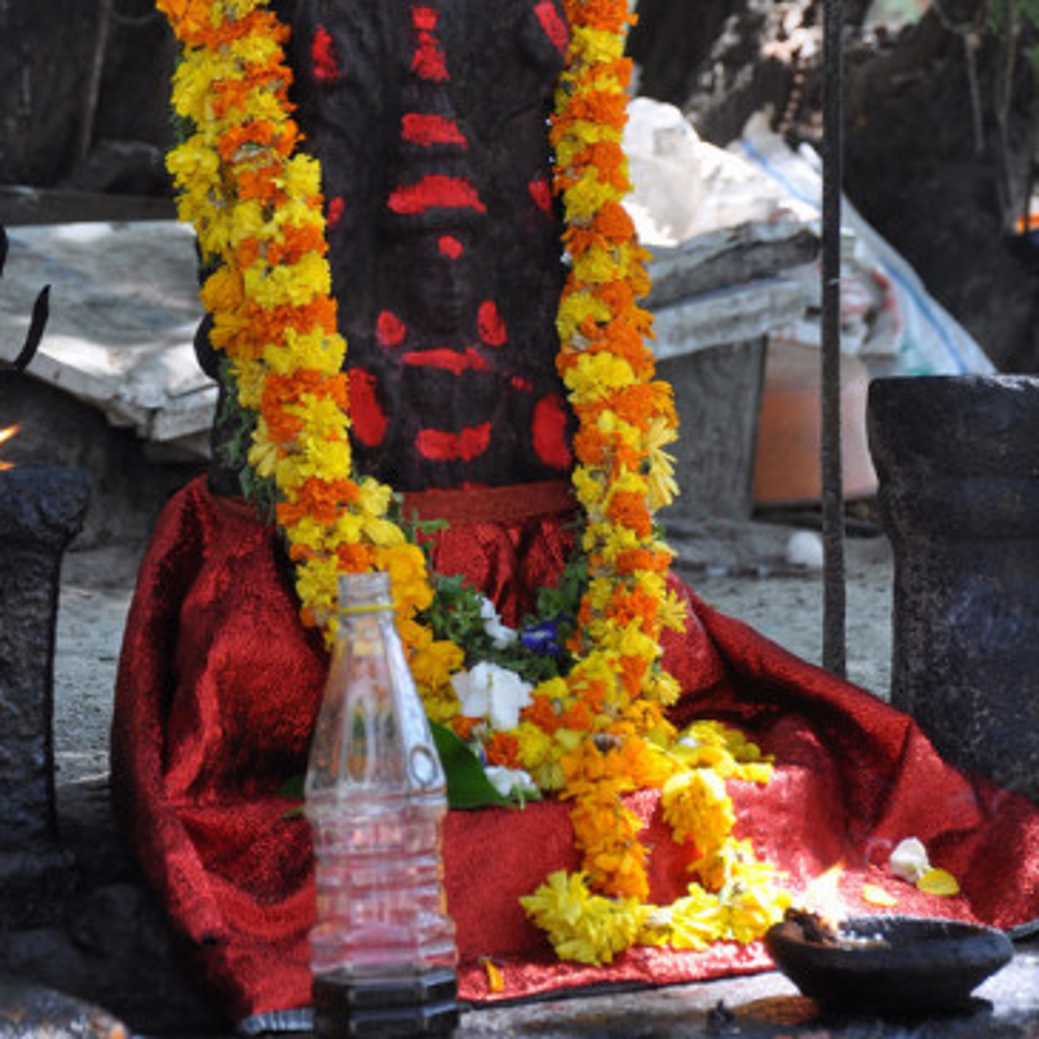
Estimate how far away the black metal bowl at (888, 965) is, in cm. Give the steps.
Opposite edges: (765, 950), (1013, 956)
Actual size: about 34.0 cm
Size in the image = sqrt((1013 - 765)^2 + (956 - 950)^2) = 248 px
Focal length: about 2580 px
Depth = focal length * actual size / size in the image = 2580 * 34.0 / 248 = 353.7 cm
